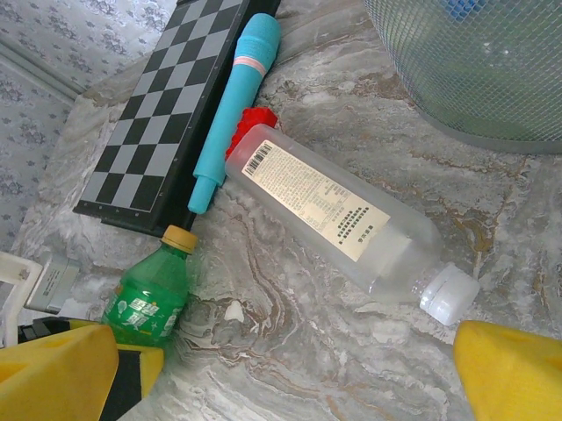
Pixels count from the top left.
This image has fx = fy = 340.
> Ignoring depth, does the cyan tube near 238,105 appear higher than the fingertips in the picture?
Yes.
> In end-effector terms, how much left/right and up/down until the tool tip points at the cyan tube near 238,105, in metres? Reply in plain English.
0.046 m left and 0.018 m up in the end effector's frame.
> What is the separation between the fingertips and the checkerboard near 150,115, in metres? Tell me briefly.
Estimated at 0.401 m.
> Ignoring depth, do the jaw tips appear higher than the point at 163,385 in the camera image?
Yes.
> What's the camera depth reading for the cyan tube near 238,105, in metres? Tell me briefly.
The camera is 0.362 m from the cyan tube near 238,105.
